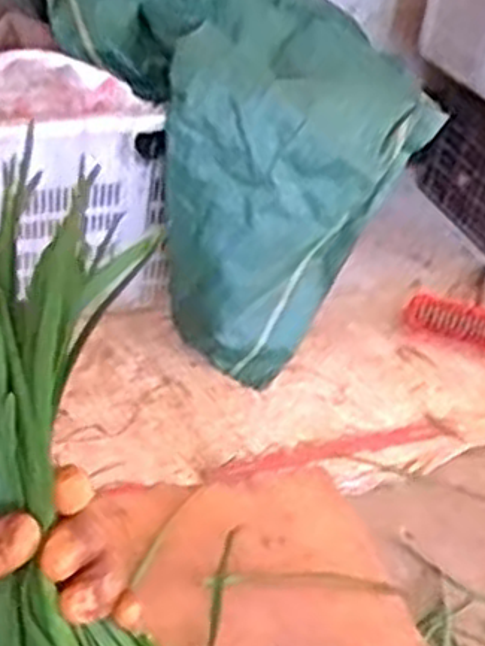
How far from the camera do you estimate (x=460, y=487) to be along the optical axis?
4.279 ft

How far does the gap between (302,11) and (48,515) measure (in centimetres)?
127.2

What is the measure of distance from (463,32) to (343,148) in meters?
0.428

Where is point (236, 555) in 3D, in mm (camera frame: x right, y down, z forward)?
(-4, 186, 750)

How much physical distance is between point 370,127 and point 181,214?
0.277 meters

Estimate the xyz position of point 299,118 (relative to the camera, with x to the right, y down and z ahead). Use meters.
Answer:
(0.071, -0.258, 1.312)

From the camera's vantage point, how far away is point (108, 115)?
124.6 cm

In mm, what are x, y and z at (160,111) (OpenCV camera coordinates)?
(-107, -264, 1276)

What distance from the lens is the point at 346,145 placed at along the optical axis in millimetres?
1348

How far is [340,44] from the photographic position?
1529 millimetres

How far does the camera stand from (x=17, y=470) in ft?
1.200

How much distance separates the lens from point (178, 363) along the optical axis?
139.9cm

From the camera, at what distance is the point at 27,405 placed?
0.368 meters

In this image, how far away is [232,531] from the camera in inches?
30.21

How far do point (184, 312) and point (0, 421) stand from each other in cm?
104.4

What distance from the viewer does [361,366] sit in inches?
57.71

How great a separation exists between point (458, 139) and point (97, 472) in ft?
3.299
